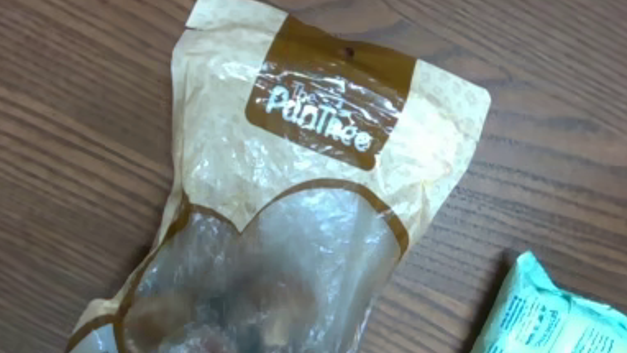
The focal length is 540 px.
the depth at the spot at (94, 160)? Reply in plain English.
The camera sees the spot at (94, 160) at a depth of 26.7 cm.
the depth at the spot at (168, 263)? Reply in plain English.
The camera sees the spot at (168, 263) at a depth of 23.5 cm.
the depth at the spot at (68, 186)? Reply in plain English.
The camera sees the spot at (68, 186) at a depth of 26.5 cm.
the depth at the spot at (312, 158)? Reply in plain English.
The camera sees the spot at (312, 158) at a depth of 25.2 cm.
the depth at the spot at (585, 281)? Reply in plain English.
The camera sees the spot at (585, 281) at a depth of 28.1 cm.
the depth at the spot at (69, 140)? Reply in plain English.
The camera sees the spot at (69, 140) at a depth of 26.6 cm.
